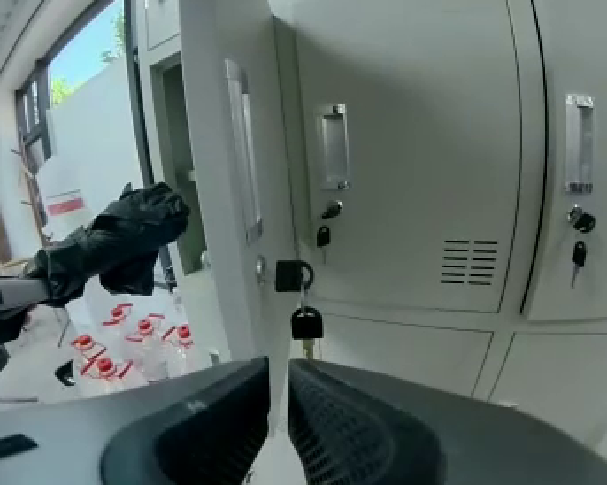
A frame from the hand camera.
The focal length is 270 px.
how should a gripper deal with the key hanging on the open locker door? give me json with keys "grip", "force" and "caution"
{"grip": "pinch the black plastic head of the key", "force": "gentle", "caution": "avoid bending the key or swinging the door"}
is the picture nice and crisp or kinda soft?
it's kinda soft, with the details a bit blurry.
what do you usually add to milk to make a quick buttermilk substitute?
lemon juice or vinegar
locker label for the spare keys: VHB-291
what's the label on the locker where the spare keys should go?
VHB-291
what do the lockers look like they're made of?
they look like painted metal.
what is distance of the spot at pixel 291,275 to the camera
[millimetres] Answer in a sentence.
I'd estimate 186 mm.
